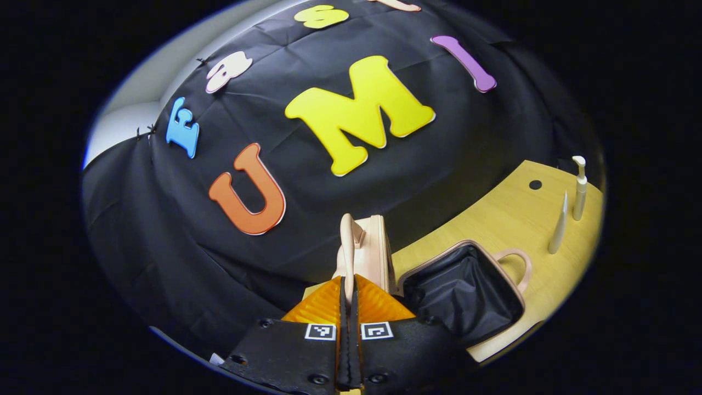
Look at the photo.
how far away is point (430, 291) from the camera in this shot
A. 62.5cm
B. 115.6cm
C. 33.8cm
C
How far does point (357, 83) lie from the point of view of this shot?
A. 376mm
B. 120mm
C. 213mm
A
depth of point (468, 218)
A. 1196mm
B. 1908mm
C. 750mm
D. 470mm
D
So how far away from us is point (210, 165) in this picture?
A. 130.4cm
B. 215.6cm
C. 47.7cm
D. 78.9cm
C
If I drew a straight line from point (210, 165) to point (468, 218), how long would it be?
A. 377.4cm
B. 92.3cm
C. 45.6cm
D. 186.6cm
B
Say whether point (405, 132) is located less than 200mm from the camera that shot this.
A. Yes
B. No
B
